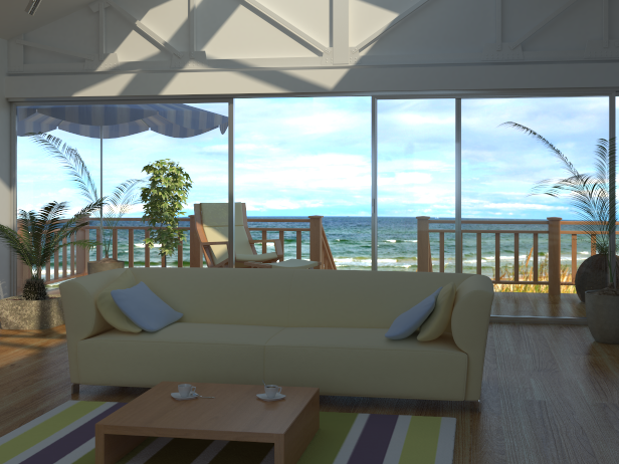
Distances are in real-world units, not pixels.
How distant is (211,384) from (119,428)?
0.79m

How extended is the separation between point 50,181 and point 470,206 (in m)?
3.94

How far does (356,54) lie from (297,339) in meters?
3.63

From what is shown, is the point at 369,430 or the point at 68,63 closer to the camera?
the point at 369,430

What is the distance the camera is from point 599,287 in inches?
297

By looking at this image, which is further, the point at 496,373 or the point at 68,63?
the point at 68,63

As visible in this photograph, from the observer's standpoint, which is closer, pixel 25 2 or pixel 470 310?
pixel 470 310

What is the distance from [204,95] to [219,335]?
358 cm

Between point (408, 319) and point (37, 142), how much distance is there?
16.4 feet

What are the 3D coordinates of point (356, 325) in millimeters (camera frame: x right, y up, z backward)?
(281, -562, -5393)

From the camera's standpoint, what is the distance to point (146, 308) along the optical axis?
17.0ft

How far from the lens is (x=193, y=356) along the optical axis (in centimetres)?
493

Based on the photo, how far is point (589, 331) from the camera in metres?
7.21

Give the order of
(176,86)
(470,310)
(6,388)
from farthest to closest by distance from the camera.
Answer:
(176,86) → (6,388) → (470,310)

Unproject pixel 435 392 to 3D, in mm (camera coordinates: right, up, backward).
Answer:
(658, -833, -4694)

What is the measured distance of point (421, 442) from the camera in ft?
13.6

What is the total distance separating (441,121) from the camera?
7.70 meters

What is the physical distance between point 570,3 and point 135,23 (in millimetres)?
3906

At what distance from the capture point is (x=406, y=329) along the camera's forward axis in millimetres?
4764

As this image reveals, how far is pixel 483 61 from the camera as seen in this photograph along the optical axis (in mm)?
7583

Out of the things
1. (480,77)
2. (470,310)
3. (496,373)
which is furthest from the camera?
(480,77)

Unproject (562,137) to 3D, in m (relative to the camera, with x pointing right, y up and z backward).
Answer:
(2.15, 0.81, -7.52)

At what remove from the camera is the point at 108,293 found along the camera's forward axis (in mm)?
5165
